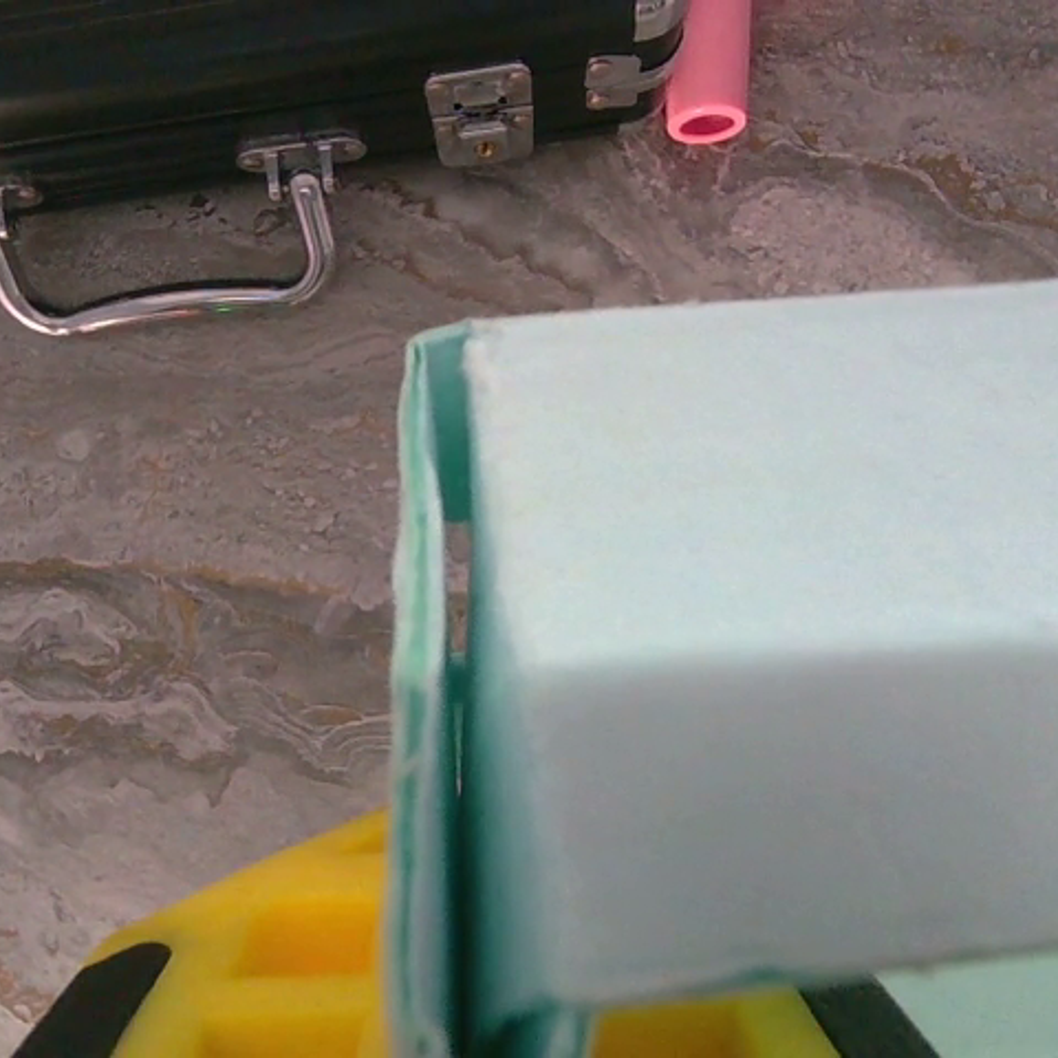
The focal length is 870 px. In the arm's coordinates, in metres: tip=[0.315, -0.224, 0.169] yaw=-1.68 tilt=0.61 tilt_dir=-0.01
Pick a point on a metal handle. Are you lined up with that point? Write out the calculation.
Metal handle: pixel (164, 305)
Spot straight below the gripper: (507, 741)
Offset right in the picture ≈ -0.099 m
Offset up in the picture ≈ 0.127 m
Picture right, in the arm's axes = (cos(yaw), sin(yaw)) = (cos(-1.68), sin(-1.68)) = (-0.109, -0.994)
Picture up, in the arm's axes = (-sin(yaw), cos(yaw)) = (0.994, -0.109)
Move = offset right × picture right + offset up × picture up = -0.099 × (-0.109, -0.994) + 0.127 × (0.994, -0.109) = (0.137, 0.085) m
Target = tip + move = (0.315, -0.224) + (0.137, 0.085) = (0.452, -0.139) m
Length of the move = √(0.137² + 0.085²) = 0.161 m
Lined up (within 0.02 m)? 0.161 ≥ 0.02, so no
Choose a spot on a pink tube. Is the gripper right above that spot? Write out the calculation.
Pink tube: pixel (713, 78)
Spot straight below the gripper: (507, 741)
Offset right in the picture ≈ 0.060 m
Offset up in the picture ≈ 0.180 m
Picture right, in the arm's axes = (cos(yaw), sin(yaw)) = (cos(-1.68), sin(-1.68)) = (-0.109, -0.994)
Picture up, in the arm's axes = (-sin(yaw), cos(yaw)) = (0.994, -0.109)
Move = offset right × picture right + offset up × picture up = 0.060 × (-0.109, -0.994) + 0.180 × (0.994, -0.109) = (0.172, -0.079) m
Target = tip + move = (0.315, -0.224) + (0.172, -0.079) = (0.487, -0.303) m
Length of the move = √(0.172² + (-0.079)²) = 0.189 m
Lined up (within 0.02 m)? 0.189 ≥ 0.02, so no
